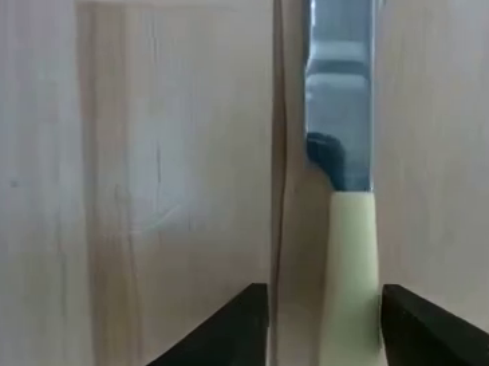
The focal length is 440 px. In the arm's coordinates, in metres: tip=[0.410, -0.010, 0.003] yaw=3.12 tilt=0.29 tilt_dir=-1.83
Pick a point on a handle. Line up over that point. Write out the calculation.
Handle: pixel (354, 303)
Where the gripper would land: (333, 308)
Offset right in the image ≈ 0.005 m
Offset up in the image ≈ 0.001 m
Image right, in the arm's axes = (cos(yaw), sin(yaw)) = (cos(3.12), sin(3.12)) = (-1.000, 0.022)
Image up, in the arm's axes = (-sin(yaw), cos(yaw)) = (-0.022, -1.000)
Move = offset right * image right + offset up * image up = 0.005 * (-1.000, 0.022) + 0.001 * (-0.022, -1.000) = (-0.005, -0.001) m
Goal = tip + move = (0.410, -0.010) + (-0.005, -0.001) = (0.405, -0.011) m
Length of the move = sqrt((-0.005)^2 + (-0.001)^2) = 0.005 m
Lined up to begin with (within 0.02 m)? 0.005 < 0.02, so yes
